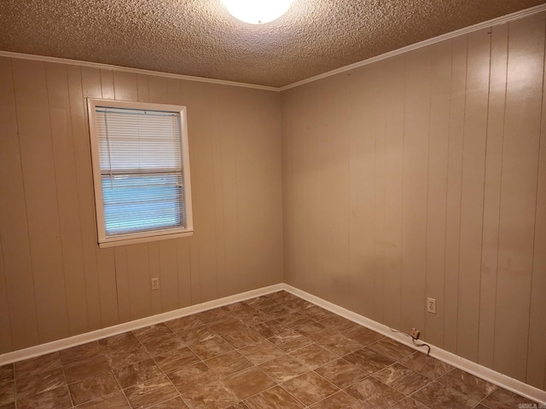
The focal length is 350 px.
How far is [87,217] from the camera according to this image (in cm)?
300

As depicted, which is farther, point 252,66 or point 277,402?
point 252,66

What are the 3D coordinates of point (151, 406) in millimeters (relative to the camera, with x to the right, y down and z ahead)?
(-758, 1259, 2193)

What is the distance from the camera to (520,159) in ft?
7.06

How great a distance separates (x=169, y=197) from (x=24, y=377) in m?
1.78

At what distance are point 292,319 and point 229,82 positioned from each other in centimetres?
249

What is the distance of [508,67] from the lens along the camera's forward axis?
2174mm

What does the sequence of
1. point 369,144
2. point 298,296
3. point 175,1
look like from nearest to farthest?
point 175,1, point 369,144, point 298,296

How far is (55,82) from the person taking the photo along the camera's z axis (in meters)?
2.80

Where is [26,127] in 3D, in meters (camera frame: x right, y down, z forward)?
(-1.90, -0.60, 2.72)

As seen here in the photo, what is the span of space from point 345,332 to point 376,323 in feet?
0.96

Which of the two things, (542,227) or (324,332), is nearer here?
(542,227)

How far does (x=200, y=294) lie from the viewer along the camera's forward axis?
12.0 ft

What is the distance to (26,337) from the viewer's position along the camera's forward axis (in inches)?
110

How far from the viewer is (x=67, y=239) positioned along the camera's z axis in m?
2.93

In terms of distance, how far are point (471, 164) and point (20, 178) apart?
3.32m

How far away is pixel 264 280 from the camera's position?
162 inches

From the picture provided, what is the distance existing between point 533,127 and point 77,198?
10.9 ft

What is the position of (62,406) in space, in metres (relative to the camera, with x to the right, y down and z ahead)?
(-1.32, 1.28, 2.21)

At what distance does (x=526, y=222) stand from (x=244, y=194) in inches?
100

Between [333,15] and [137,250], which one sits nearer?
[333,15]

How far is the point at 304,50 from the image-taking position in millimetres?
2756

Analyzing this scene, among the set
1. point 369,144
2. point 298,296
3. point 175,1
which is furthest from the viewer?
point 298,296
